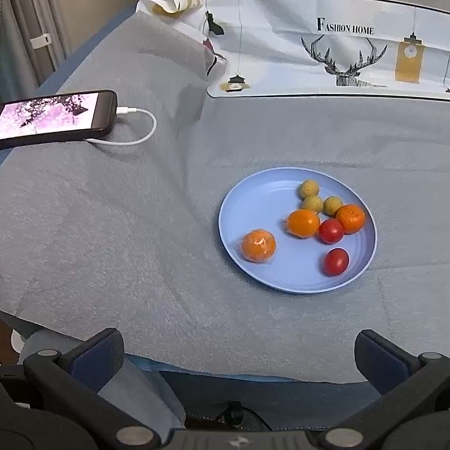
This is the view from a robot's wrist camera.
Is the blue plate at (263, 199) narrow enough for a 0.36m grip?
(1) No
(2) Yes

2

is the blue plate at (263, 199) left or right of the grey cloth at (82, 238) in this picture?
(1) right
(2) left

1

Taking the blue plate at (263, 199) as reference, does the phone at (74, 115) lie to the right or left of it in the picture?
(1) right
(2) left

2

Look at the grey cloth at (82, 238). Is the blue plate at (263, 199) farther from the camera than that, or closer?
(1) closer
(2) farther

2

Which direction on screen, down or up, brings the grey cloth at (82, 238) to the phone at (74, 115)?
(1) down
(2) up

2

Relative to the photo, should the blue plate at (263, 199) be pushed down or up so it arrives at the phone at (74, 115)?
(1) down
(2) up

2

